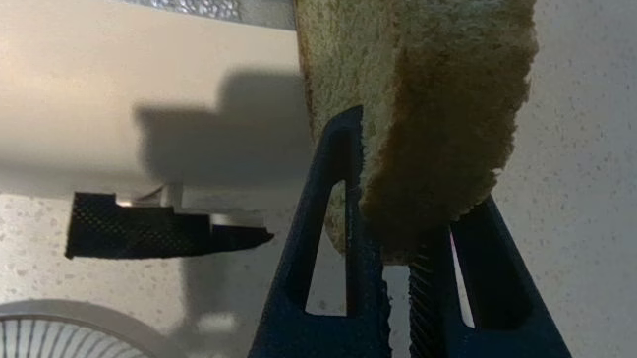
The estimated depth of pixel (25, 77) from the camera is 13.5 centimetres.
Of the pair pixel (132, 142) and pixel (143, 227), the one farther out is pixel (143, 227).
The real-world distance between pixel (132, 142) and pixel (180, 18) is approximately 3.0 centimetres.
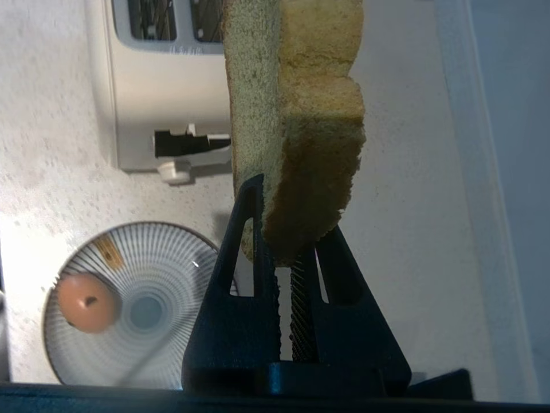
The estimated depth of pixel (216, 115) from the camera is 23.8 centimetres.
Of the pair pixel (99, 162) and pixel (209, 50), the one farther out is pixel (99, 162).
The real-world distance between pixel (209, 50) and pixel (216, 115) is approximately 4.0 centimetres.
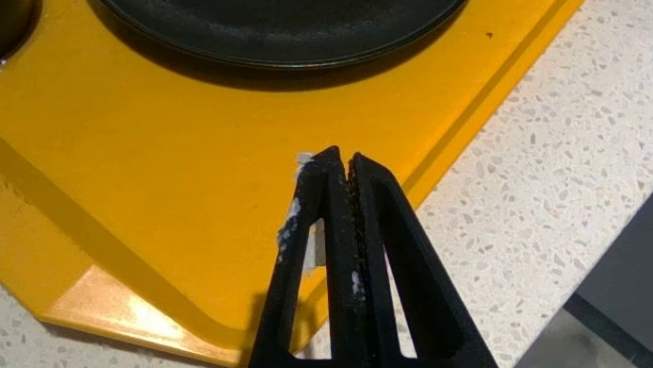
The estimated depth of pixel (501, 327) from the camera is 22.9 centimetres.
Of the pair pixel (447, 223) and pixel (326, 179), the one farther out is pixel (447, 223).
The real-world distance between pixel (326, 179) and pixel (568, 116) is approximately 18.2 centimetres.
